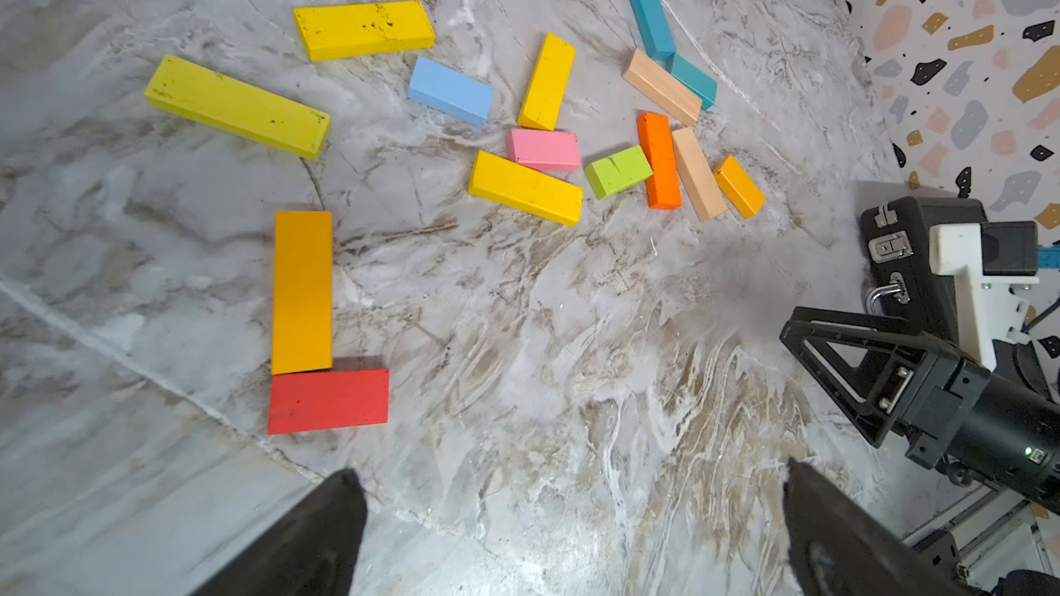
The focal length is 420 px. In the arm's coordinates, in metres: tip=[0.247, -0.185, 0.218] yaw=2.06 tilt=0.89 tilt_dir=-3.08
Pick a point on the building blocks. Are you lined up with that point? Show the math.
Building blocks: pixel (526, 183)
Where the gripper would land if it went straight down: (422, 429)
Gap right in the picture ~ 0.058 m
Gap up in the picture ~ 0.168 m
Picture right, in the arm's axes = (cos(yaw), sin(yaw)) = (cos(2.06), sin(2.06)) = (-0.470, 0.883)
Picture up, in the arm's axes = (-sin(yaw), cos(yaw)) = (-0.883, -0.470)
Move = gap right * picture right + gap up * picture up = 0.058 * (-0.470, 0.883) + 0.168 * (-0.883, -0.470) = (-0.176, -0.028) m
New position = tip + move = (0.247, -0.185) + (-0.176, -0.028) = (0.071, -0.213) m
Length of the move = sqrt((-0.176)**2 + (-0.028)**2) = 0.178 m
Lined up (within 0.02 m)? 0.178 >= 0.02, so no
